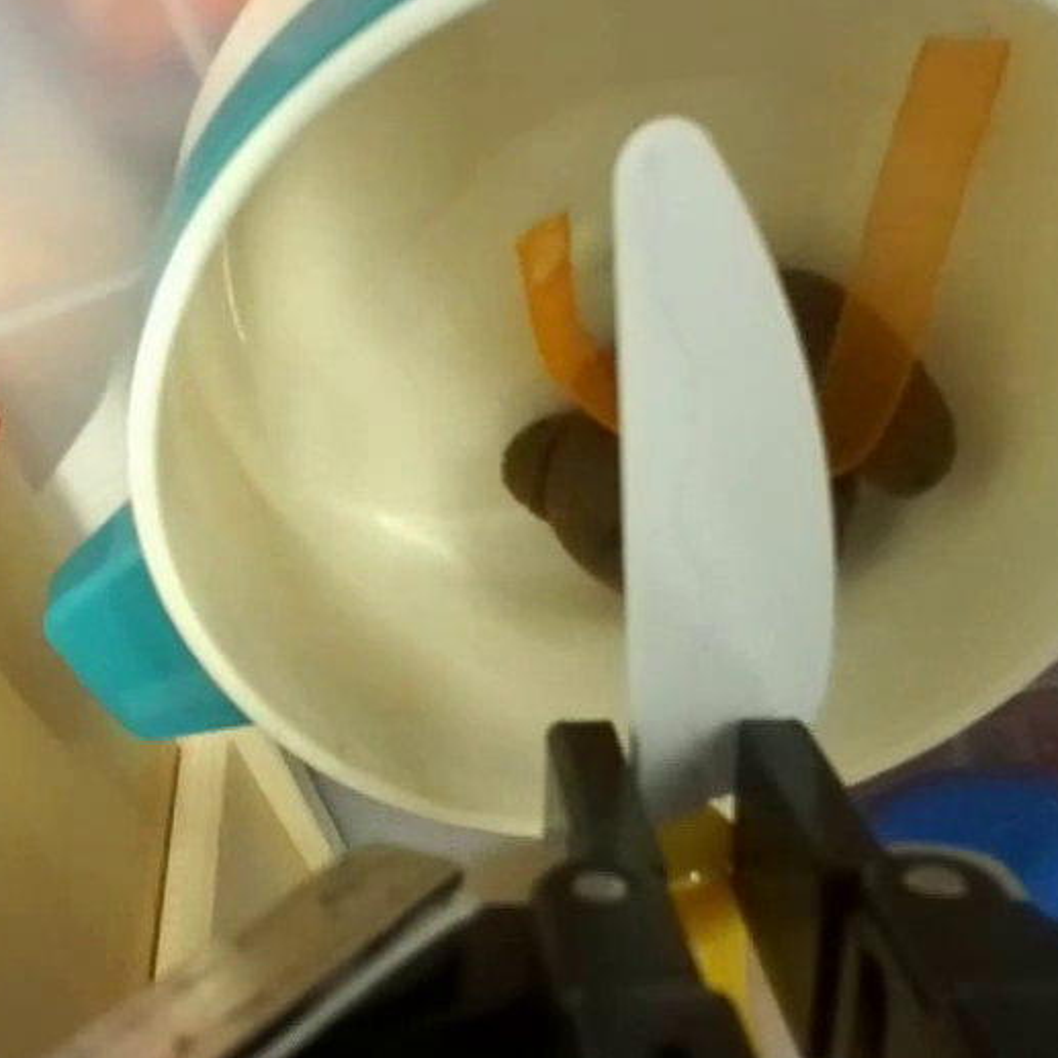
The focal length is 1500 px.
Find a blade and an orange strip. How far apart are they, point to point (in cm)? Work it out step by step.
Blade: pixel (729, 514), depth: about 16.2 cm
Orange strip: pixel (938, 131), depth: about 18.2 cm
Difference across the image: about 5.6 cm
Depth difference = 18.2 - 16.2 = 2.0 cm
Straight-line distance = sqrt(difference across the image^2 + depth difference^2) = sqrt(5.6^2 + 2.0^2) = 5.9 cm
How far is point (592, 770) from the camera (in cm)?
15.5
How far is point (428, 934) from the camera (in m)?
0.12
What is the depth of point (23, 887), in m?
0.20
